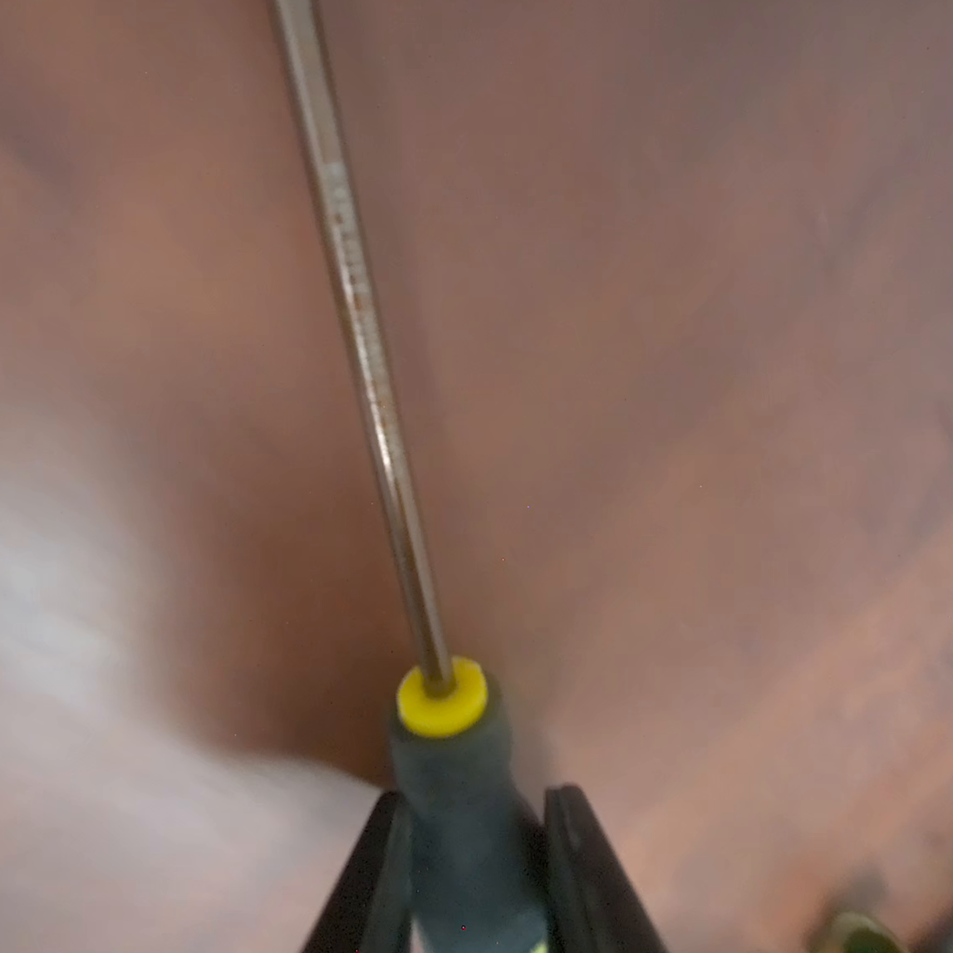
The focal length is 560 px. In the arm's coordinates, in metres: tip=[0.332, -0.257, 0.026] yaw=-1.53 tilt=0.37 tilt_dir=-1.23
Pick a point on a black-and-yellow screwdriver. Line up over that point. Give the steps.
Black-and-yellow screwdriver: at (481, 908)
Spot straight below the gripper: (485, 800)
Gap right in the image: about -0.005 m
Gap up in the image: about -0.005 m
Image right, in the arm's axes = (cos(yaw), sin(yaw)) = (cos(-1.53), sin(-1.53)) = (0.041, -0.999)
Image up, in the arm's axes = (-sin(yaw), cos(yaw)) = (0.999, 0.041)
Move = gap right * image right + gap up * image up = -0.005 * (0.041, -0.999) + (-0.005) * (0.999, 0.041) = (-0.005, 0.005) m
Target = tip + move = (0.332, -0.257) + (-0.005, 0.005) = (0.327, -0.252) m
Distance to move = sqrt((-0.005)^2 + 0.005^2) = 0.007 m
Lined up to begin with (within 0.02 m)? 0.007 < 0.02, so yes
